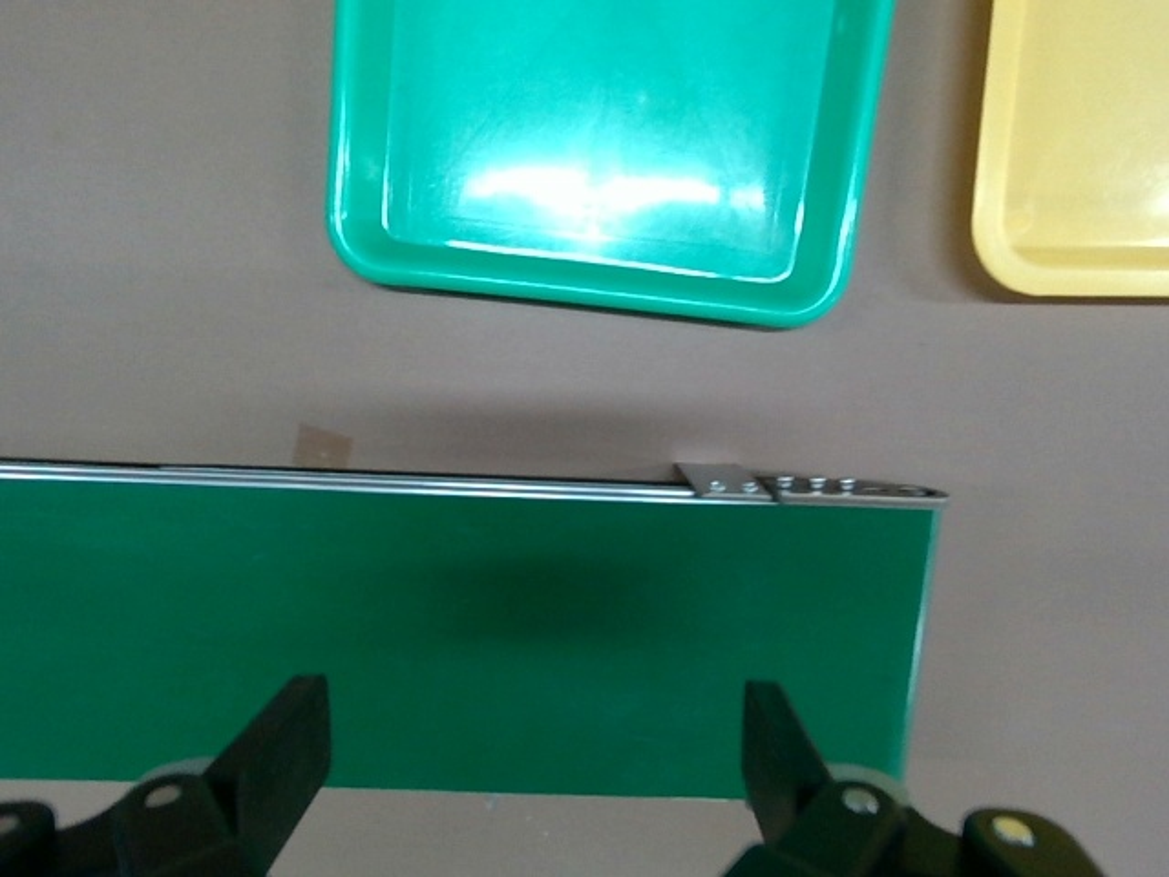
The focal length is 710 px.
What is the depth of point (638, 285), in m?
0.347
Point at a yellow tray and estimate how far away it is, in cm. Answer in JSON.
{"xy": [1073, 147], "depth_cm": 34.9}
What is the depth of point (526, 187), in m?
0.354
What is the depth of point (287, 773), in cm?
12.9
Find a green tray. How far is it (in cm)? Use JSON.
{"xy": [654, 156], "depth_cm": 35.2}
